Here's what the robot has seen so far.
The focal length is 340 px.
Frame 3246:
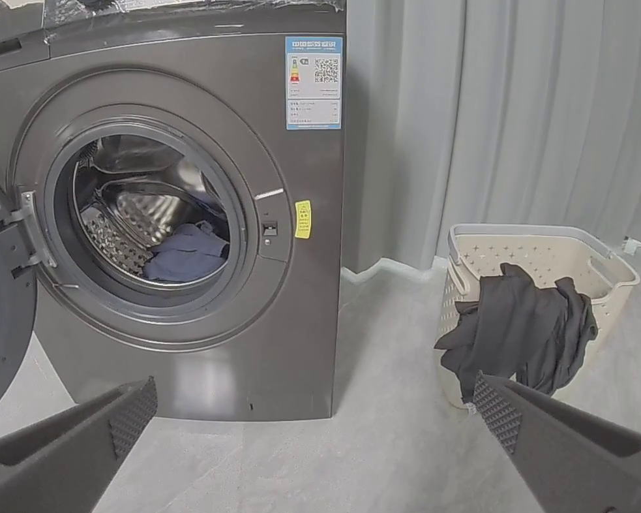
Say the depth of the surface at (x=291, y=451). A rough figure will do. Around 65 centimeters
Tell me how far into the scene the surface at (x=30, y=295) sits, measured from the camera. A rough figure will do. Around 43 centimeters
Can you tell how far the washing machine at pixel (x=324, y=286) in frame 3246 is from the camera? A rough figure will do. Around 51 centimeters
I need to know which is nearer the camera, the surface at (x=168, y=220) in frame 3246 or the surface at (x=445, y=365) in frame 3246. The surface at (x=445, y=365) in frame 3246
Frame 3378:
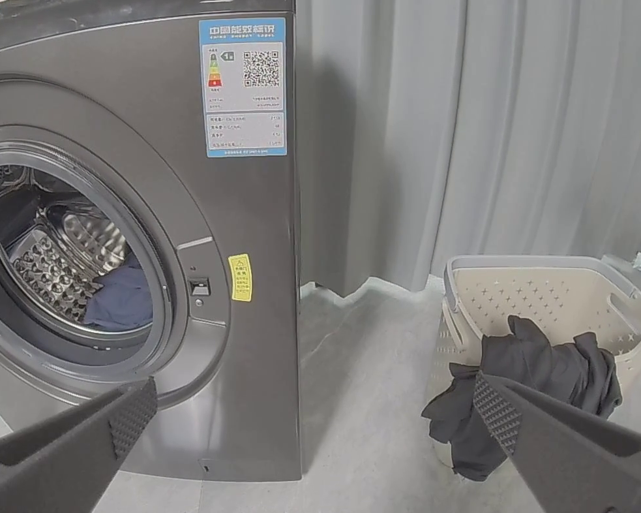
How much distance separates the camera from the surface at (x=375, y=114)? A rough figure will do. Around 82 centimeters
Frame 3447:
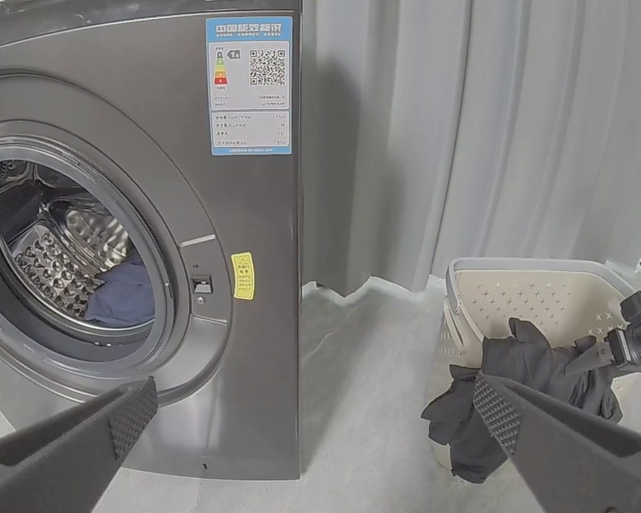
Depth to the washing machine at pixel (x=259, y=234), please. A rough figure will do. Around 31 centimeters
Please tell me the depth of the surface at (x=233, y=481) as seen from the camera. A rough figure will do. Around 58 centimeters
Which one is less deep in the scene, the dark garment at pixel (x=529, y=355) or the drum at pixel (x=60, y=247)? The dark garment
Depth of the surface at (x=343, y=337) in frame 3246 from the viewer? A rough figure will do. Around 95 centimeters
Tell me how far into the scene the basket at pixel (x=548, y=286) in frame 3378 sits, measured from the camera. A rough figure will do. Around 65 centimeters
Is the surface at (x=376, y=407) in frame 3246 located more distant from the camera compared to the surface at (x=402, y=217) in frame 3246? Nope
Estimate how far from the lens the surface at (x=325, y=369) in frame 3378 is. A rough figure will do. Around 84 centimeters
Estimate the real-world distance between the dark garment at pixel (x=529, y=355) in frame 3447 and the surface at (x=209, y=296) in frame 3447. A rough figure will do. Around 39 centimeters
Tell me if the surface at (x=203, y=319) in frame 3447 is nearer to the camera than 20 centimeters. Nope
